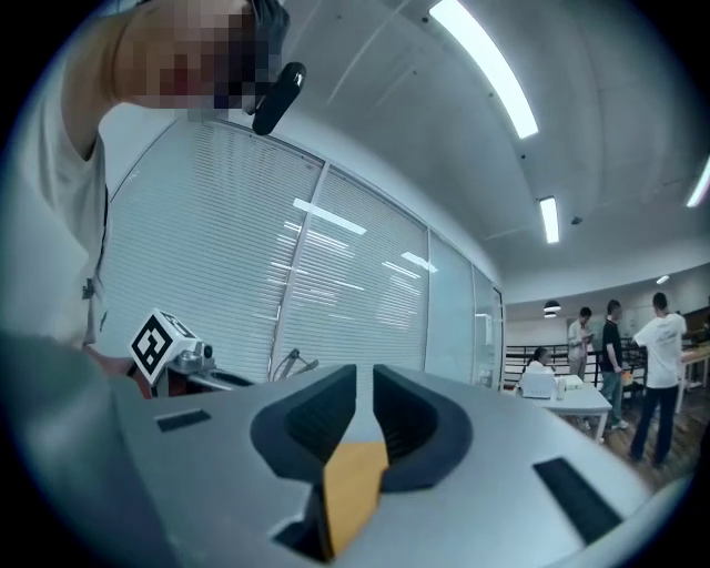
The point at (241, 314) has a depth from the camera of 64.2 centimeters.
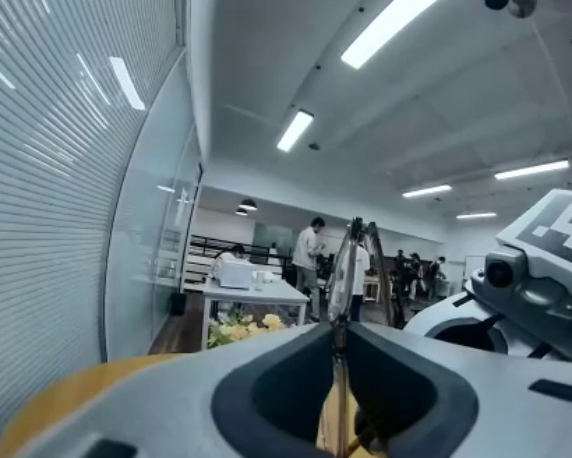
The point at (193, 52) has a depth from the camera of 124.3 centimeters.
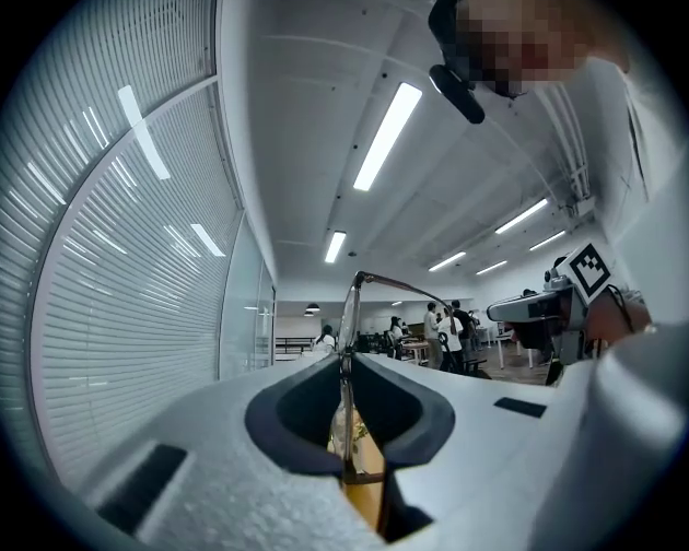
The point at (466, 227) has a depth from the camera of 375.5 centimeters.
